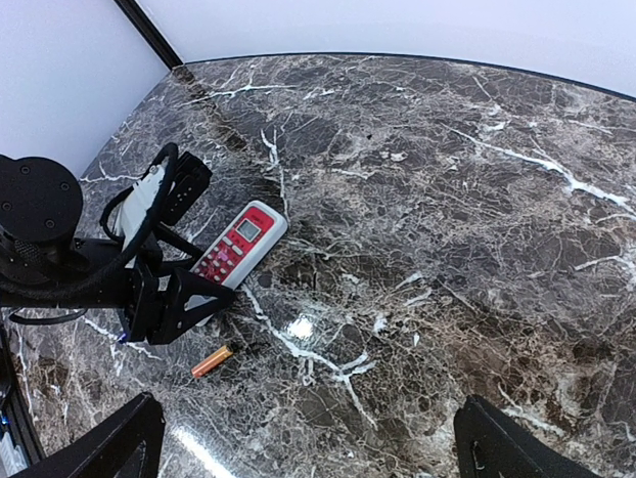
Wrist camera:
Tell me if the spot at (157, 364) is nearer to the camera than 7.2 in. Nope.
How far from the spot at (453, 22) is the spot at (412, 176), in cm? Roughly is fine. 24 cm.
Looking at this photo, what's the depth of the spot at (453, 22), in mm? 361 mm.
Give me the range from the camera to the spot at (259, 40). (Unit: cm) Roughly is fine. 58 cm.
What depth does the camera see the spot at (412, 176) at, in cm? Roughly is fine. 31 cm.
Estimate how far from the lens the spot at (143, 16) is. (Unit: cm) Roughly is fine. 64 cm.
